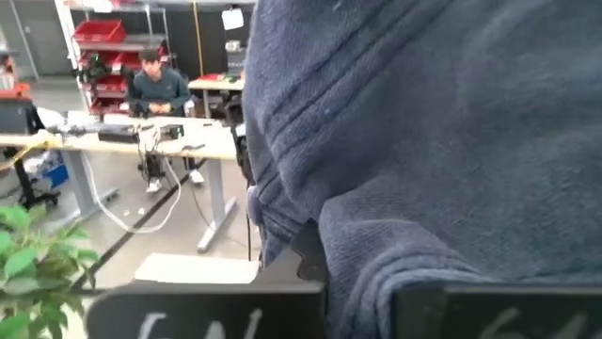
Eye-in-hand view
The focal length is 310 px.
the spot at pixel column 28, row 49 range from camera (metres): 4.290
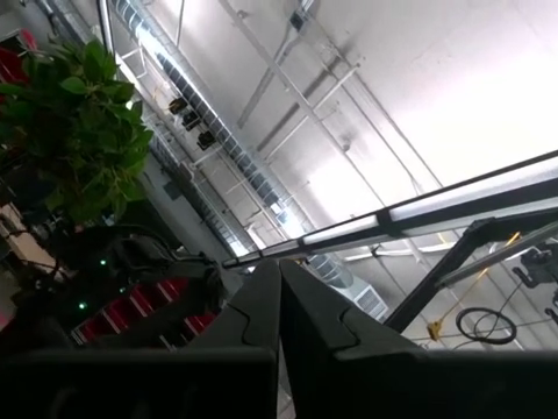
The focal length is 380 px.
the spot at pixel column 320, row 346 range from camera (metres): 0.066
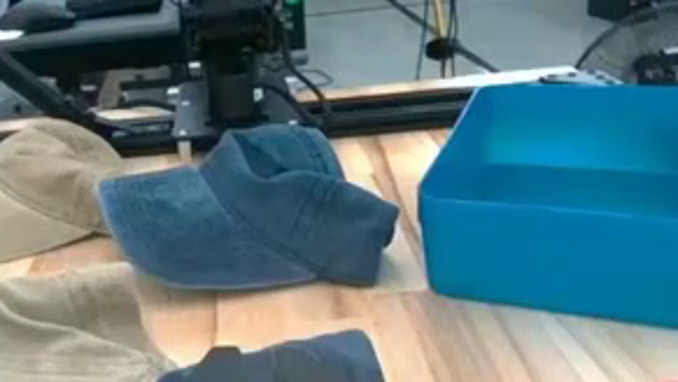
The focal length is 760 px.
the spot at pixel column 196, row 273 range from camera (metres): 0.473
